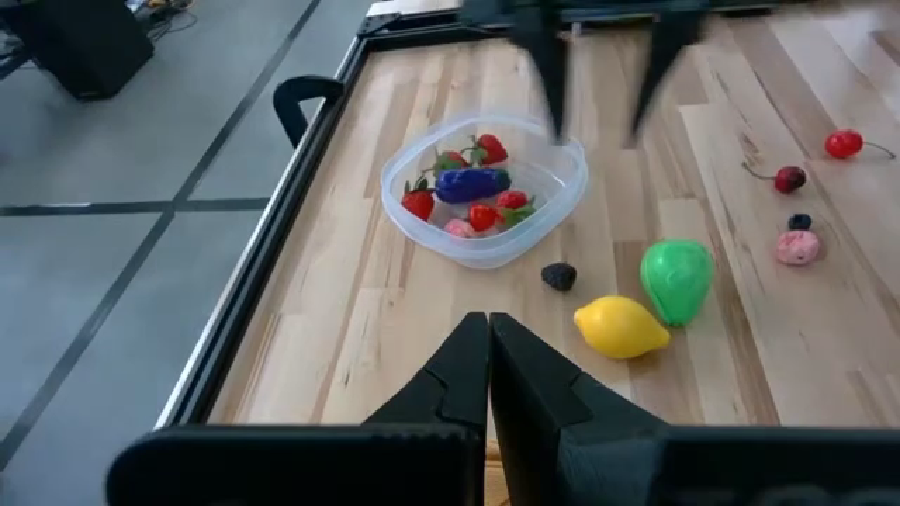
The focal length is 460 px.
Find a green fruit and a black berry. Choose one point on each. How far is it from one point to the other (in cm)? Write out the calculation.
Green fruit: pixel (677, 266), depth ~ 31.8 cm
Black berry: pixel (557, 274), depth ~ 37.5 cm
Offset in the image plane ~ 7.2 cm
Depth offset = 37.5 - 31.8 = 5.7 cm
Total distance = sqrt(offset in the image plane**2 + depth offset**2) = sqrt(7.2**2 + 5.7**2) = 9.2 cm
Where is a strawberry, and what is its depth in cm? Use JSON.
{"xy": [416, 201], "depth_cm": 45.5}
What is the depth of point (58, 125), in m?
2.97
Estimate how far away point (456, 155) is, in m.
0.50
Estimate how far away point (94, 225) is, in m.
2.20
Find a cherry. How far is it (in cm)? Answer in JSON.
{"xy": [845, 142], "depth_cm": 41.2}
